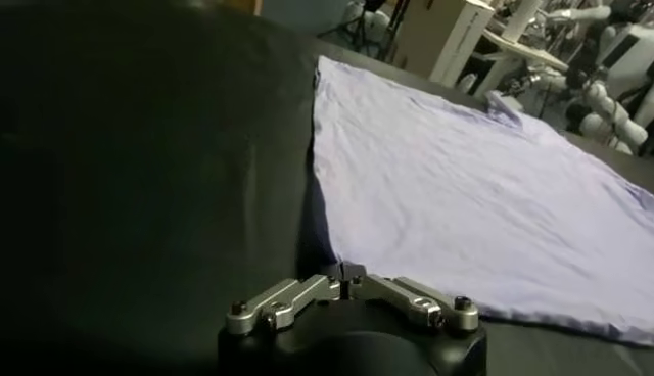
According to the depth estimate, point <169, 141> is 29.7 centimeters from the camera.
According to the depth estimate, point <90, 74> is 32.9 centimeters from the camera.
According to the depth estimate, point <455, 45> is 127.3 centimeters from the camera.
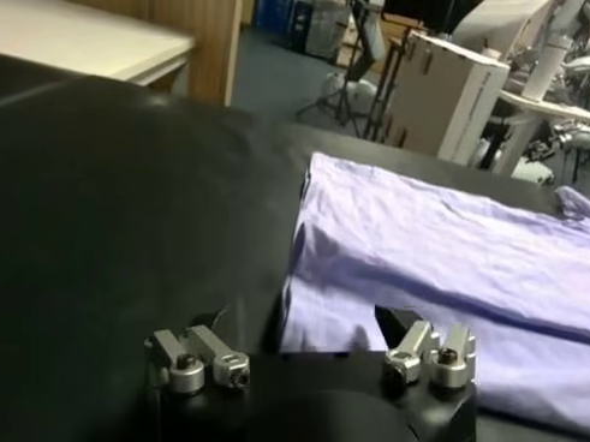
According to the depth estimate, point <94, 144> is 38.9 centimeters from the camera.
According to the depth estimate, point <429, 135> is 142.0 centimeters from the camera.
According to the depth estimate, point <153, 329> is 22.6 centimeters from the camera.
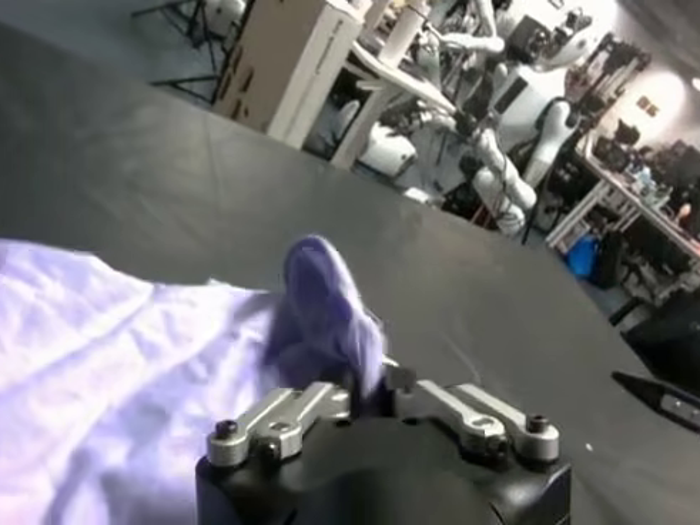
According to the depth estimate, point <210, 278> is 40.8 centimeters from the camera.
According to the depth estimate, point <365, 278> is 53.8 centimeters from the camera.
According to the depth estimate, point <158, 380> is 30.1 centimeters from the camera.
